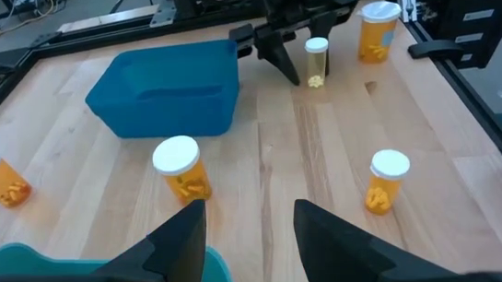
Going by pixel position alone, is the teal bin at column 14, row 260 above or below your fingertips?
below
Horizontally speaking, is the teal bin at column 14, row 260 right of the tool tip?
no
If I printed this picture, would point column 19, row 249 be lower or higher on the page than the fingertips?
lower
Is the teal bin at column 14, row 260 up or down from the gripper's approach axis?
down
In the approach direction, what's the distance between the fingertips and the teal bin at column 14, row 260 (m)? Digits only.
0.096
